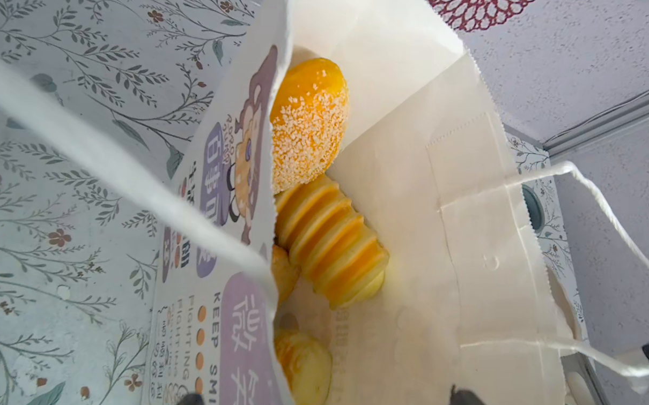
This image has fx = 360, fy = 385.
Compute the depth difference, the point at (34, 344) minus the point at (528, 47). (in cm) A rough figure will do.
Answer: -34
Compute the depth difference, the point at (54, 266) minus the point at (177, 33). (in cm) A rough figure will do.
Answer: -12
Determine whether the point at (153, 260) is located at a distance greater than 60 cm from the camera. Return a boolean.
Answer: false
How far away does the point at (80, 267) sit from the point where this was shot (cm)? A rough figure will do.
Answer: 31
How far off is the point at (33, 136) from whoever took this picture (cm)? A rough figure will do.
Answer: 32
